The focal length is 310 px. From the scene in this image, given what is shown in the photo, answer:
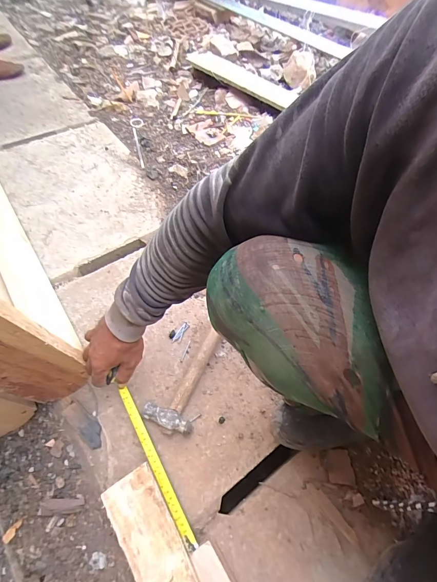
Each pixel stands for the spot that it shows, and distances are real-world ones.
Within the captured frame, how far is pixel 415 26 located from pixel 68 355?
0.56 metres

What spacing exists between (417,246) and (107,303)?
2.169 ft

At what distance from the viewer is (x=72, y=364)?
0.55 metres

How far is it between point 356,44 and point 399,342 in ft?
4.74

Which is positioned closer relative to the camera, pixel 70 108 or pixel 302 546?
pixel 302 546

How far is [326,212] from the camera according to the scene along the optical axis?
0.28 m

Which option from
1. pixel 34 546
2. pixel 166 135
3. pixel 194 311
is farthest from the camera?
pixel 166 135

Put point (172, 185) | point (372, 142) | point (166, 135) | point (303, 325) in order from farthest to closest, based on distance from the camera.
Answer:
point (166, 135), point (172, 185), point (303, 325), point (372, 142)

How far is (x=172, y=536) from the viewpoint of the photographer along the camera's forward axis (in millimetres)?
456

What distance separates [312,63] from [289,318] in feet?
4.67

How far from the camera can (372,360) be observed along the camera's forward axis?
0.30 m

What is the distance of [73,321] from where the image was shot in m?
0.71

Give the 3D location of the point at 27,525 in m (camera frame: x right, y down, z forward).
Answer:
(-0.320, 0.395, 0.528)

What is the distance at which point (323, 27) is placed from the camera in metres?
1.43

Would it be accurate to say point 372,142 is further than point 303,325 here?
No

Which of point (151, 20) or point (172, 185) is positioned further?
point (151, 20)

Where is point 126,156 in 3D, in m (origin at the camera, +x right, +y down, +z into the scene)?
(-0.302, -0.444, 1.030)

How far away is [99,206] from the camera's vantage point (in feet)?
2.95

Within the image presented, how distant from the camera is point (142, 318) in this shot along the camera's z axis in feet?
1.59

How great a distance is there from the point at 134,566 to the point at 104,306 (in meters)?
0.48

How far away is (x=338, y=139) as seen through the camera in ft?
0.77

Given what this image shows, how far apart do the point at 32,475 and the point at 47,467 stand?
26 mm

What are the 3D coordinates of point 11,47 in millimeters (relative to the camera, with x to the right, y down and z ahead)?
(-899, -1057, 1360)
